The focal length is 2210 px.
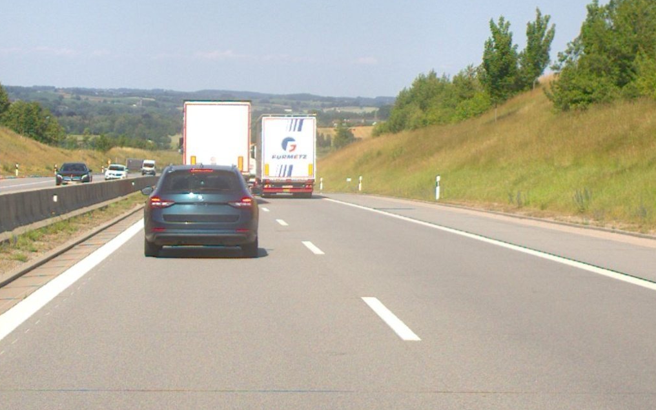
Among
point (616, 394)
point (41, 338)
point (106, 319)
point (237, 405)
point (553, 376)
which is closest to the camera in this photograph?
point (237, 405)

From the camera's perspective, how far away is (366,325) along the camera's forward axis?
66.1 ft

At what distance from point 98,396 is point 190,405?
63 cm

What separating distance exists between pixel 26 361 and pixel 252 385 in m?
2.27

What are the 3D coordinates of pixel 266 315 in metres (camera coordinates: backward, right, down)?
(-21.50, -0.59, 1.07)

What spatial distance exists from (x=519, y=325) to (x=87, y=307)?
4907 millimetres

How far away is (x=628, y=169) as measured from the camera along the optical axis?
243 feet

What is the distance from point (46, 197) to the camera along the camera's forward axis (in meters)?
42.8

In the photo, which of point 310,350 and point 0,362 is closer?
point 0,362

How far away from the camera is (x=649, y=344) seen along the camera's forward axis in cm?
1867

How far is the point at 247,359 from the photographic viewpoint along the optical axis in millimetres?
16847

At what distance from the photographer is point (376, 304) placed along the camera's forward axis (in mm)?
23386

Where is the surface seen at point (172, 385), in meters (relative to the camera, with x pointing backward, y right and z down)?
(-14.92, -1.05, 1.21)

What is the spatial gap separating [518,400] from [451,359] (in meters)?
2.94

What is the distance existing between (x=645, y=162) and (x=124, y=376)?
5932cm

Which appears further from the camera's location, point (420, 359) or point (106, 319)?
point (106, 319)

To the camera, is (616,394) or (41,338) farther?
(41,338)

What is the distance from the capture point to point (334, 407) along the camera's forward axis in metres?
13.8

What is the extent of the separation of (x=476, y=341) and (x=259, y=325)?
7.32ft

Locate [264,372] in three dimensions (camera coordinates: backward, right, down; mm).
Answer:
(-15892, -455, 1191)

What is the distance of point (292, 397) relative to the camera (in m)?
14.2

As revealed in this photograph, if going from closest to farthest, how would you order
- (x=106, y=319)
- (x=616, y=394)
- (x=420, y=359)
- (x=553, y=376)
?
(x=616, y=394) → (x=553, y=376) → (x=420, y=359) → (x=106, y=319)

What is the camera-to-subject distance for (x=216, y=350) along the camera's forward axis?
17.5m
